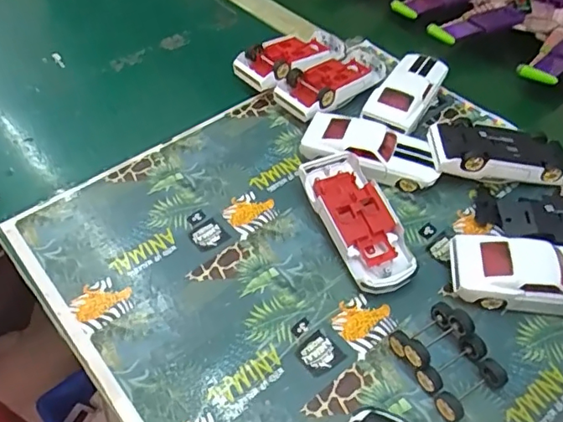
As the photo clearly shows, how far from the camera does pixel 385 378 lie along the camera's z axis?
376 millimetres

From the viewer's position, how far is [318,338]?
39.5cm

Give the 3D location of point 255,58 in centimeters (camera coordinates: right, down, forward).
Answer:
(-2.9, -16.8, 58.5)

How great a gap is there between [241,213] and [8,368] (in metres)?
0.788

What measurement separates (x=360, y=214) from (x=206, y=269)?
0.134 metres

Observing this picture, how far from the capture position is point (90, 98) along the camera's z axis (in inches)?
26.68

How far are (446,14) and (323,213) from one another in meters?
0.369

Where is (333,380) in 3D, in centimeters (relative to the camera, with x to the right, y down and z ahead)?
(3.7, 12.0, 37.5)

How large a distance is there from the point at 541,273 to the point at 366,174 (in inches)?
6.60

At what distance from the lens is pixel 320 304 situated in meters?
0.414

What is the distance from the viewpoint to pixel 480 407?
0.364 m

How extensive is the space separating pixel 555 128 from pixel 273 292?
0.410m

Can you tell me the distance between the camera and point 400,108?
53.5 cm

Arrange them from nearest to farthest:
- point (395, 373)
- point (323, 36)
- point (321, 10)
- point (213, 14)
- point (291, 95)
point (395, 373) < point (291, 95) < point (323, 36) < point (213, 14) < point (321, 10)

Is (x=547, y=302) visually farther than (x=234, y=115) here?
No

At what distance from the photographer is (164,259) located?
0.444 metres

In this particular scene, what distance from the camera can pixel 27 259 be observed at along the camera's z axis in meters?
0.444

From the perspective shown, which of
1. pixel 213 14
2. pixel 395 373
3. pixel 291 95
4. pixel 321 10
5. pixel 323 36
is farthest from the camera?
pixel 321 10

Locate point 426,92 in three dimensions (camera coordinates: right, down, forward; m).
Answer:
(0.145, -0.119, 0.536)

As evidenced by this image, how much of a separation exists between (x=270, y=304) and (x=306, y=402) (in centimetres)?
8.1

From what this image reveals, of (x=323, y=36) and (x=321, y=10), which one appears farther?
(x=321, y=10)

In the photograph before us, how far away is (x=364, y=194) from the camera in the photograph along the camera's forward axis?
1.473 feet

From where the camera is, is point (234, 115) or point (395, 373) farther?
point (234, 115)
